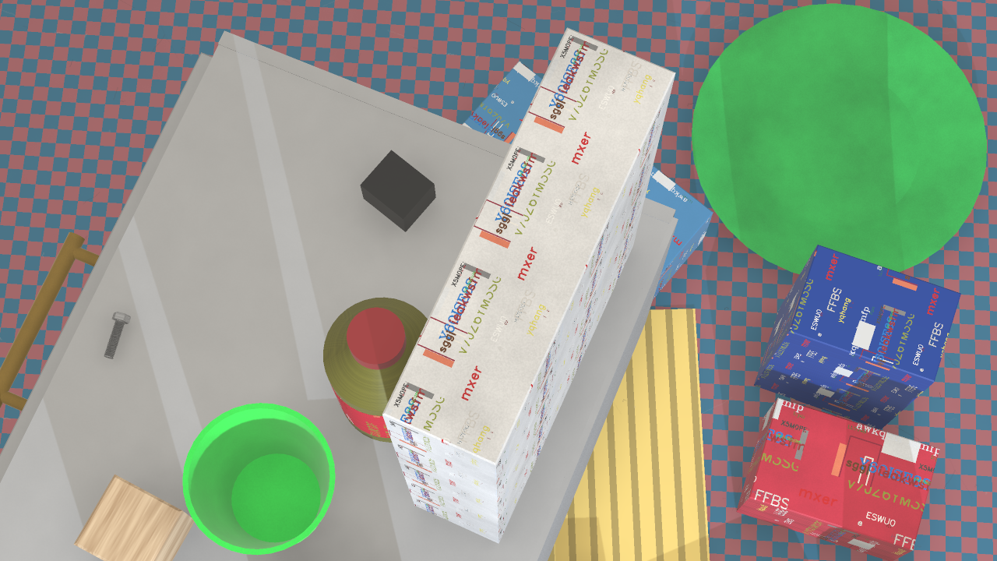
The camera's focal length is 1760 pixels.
the spot at (x=723, y=158) z-depth: 1.34 metres
the spot at (x=896, y=558) camera distance: 1.25 metres
the box at pixel (x=838, y=480) / the plate at pixel (x=839, y=138) distance: 0.28 metres
measured depth of the bolt at pixel (x=116, y=333): 1.04 metres
depth margin the plate at pixel (x=839, y=138) over the spot at (x=330, y=233): 0.29 metres
Distance (the bolt at pixel (x=116, y=333), the spot at (x=970, y=199)): 0.65 metres
